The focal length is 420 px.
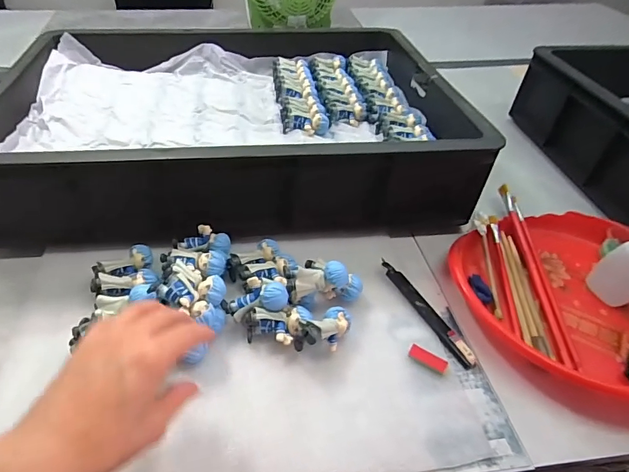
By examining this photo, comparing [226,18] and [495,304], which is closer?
[495,304]

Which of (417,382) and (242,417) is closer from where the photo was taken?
(242,417)

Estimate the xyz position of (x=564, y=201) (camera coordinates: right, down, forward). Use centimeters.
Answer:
(33.4, -4.6, 59.3)

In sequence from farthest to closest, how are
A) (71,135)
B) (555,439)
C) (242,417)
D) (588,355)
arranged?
1. (71,135)
2. (588,355)
3. (555,439)
4. (242,417)

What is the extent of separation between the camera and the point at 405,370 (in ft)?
1.280

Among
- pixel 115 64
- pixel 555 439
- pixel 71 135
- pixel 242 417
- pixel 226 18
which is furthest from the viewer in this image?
pixel 226 18

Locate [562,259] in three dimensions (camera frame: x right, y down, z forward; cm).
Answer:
(28.6, 2.7, 51.2)

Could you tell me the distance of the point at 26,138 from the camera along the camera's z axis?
50.7 cm

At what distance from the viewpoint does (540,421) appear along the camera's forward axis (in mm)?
387

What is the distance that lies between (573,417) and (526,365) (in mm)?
52

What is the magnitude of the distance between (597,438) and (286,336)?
273 millimetres

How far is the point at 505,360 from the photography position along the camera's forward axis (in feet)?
1.345

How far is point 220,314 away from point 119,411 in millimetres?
180

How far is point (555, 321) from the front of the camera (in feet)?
1.443

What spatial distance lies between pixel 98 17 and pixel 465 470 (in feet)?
4.057

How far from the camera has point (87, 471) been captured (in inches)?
7.79

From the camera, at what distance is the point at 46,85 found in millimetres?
569

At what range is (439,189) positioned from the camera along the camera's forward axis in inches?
20.31

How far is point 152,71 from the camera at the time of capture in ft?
2.245

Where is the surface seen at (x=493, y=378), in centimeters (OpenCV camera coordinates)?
(16.3, 13.1, 39.8)

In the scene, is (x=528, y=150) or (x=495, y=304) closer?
(x=495, y=304)

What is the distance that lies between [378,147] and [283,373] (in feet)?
0.796

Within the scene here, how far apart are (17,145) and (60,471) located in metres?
0.452
